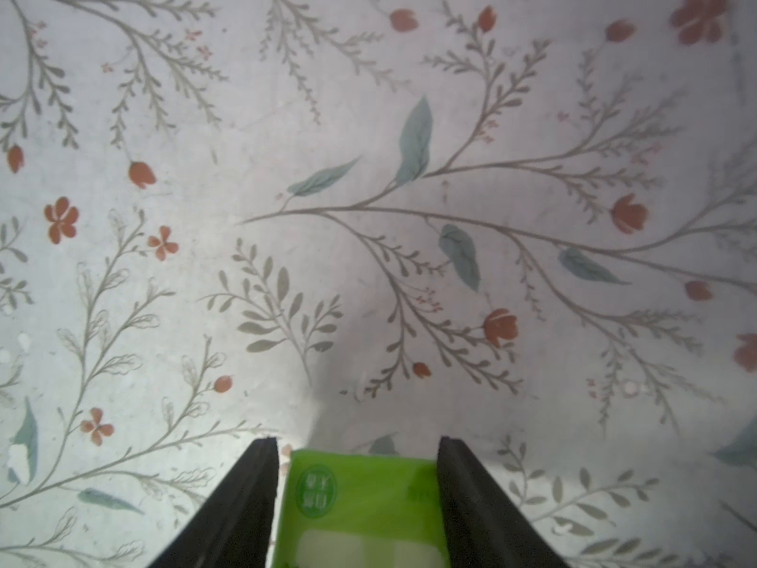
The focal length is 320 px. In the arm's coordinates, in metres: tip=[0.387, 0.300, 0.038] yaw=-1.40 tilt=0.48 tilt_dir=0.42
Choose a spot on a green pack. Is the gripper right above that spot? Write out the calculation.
Green pack: pixel (362, 513)
Going straight down, the gripper lands at: (358, 459)
Offset right in the picture ≈ 0.003 m
Offset up in the picture ≈ -0.009 m
Picture right, in the arm's axes = (cos(yaw), sin(yaw)) = (cos(-1.40), sin(-1.40)) = (0.170, -0.985)
Picture up, in the arm's axes = (-sin(yaw), cos(yaw)) = (0.985, 0.170)
Move = offset right · picture right + offset up · picture up = 0.003 · (0.170, -0.985) + (-0.009) · (0.985, 0.170) = (-0.008, -0.004) m
New position = tip + move = (0.387, 0.300) + (-0.008, -0.004) = (0.379, 0.296) m
Distance to move = √((-0.008)² + (-0.004)²) = 0.009 m
Lined up (within 0.02 m)? 0.009 < 0.02, so yes
